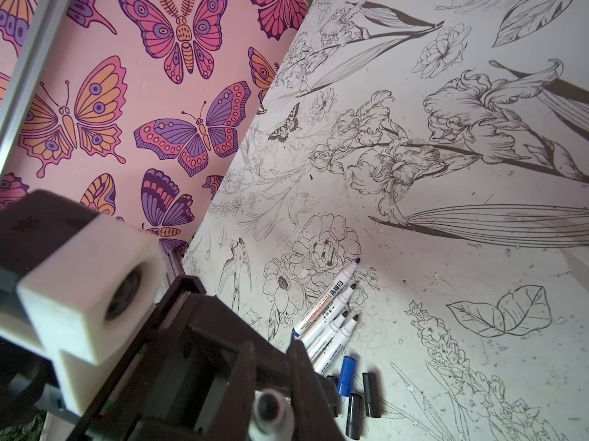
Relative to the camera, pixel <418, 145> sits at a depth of 31 cm.
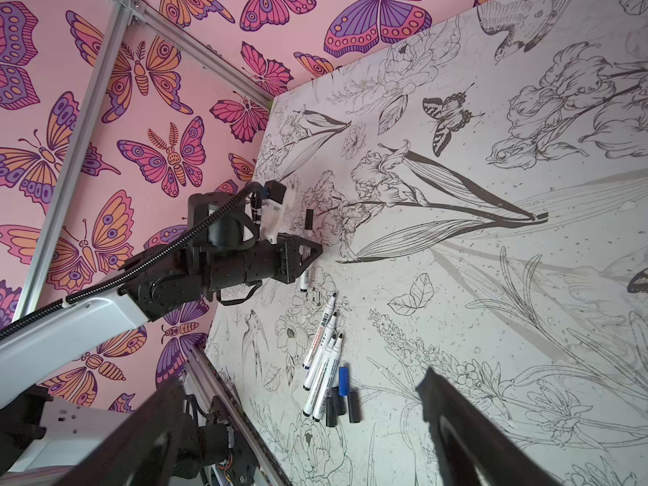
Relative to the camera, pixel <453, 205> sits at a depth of 35 cm.
